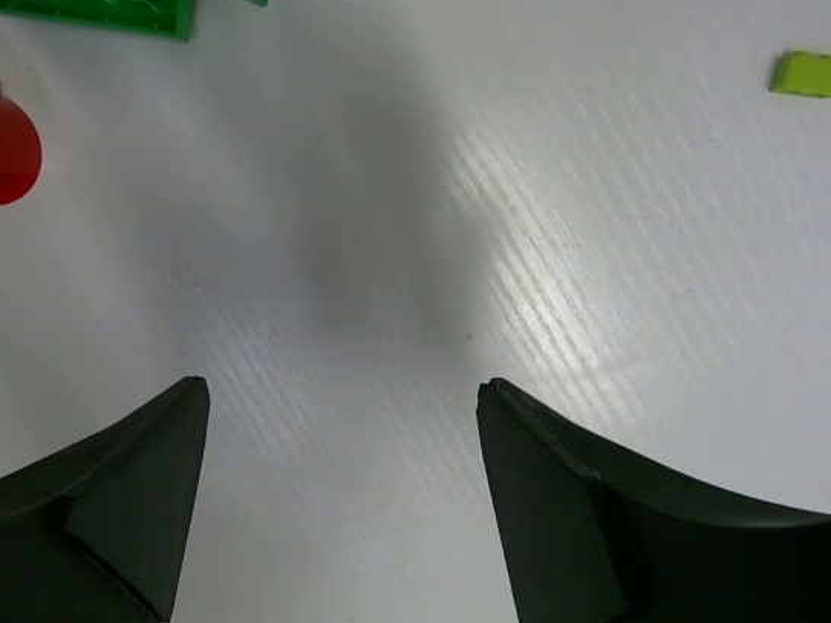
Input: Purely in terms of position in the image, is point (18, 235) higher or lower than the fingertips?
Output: Higher
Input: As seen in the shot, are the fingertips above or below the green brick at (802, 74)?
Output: Below
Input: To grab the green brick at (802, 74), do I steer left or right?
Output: Right
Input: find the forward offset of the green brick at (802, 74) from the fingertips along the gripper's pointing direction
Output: 0.086 m
